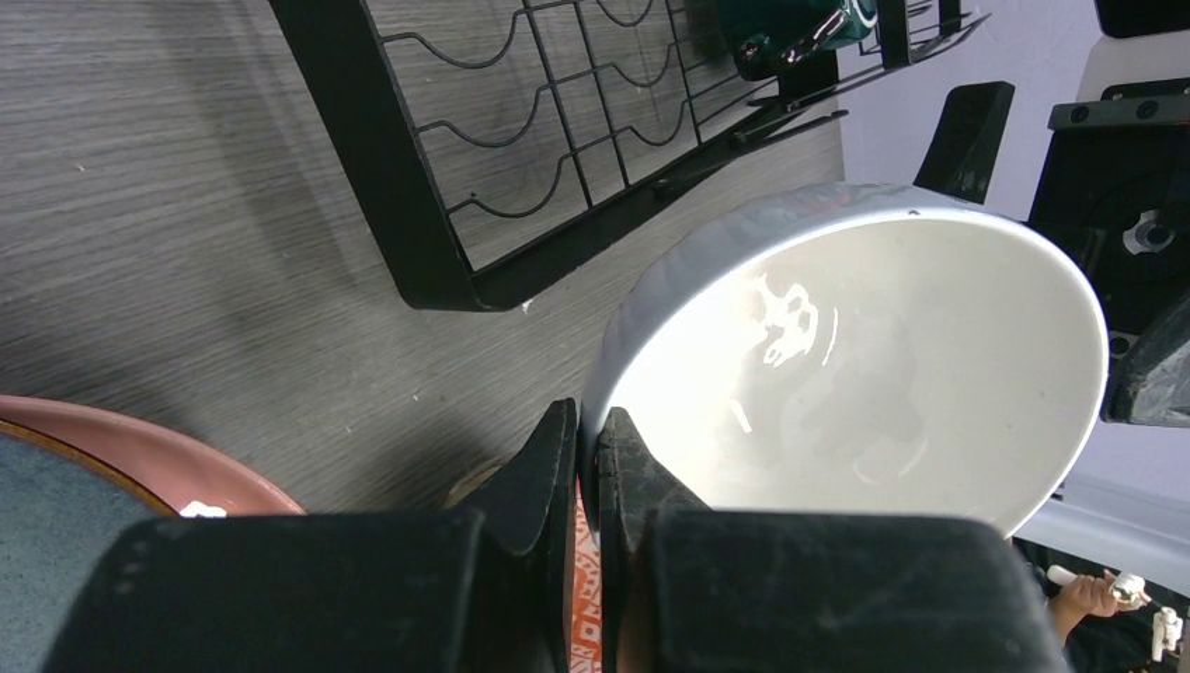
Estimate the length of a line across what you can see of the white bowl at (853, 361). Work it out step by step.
Physical span ≈ 10.8 cm
Edge pixels: (608, 330), (1106, 373)
Span in the image = √((1106 - 608)² + (373 - 330)²) = 500 px
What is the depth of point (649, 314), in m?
0.115
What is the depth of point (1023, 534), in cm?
43.6
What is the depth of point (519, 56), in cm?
29.7
